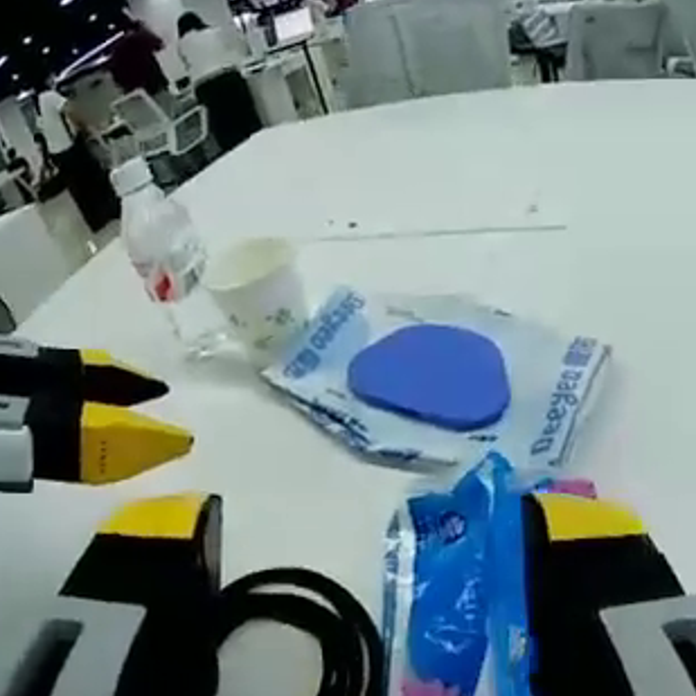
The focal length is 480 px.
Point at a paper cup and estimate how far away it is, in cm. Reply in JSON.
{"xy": [255, 282], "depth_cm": 32.7}
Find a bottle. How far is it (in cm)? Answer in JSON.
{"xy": [165, 248], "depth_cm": 36.0}
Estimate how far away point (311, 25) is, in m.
3.240
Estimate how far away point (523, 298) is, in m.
0.362
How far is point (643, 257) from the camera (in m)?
0.358
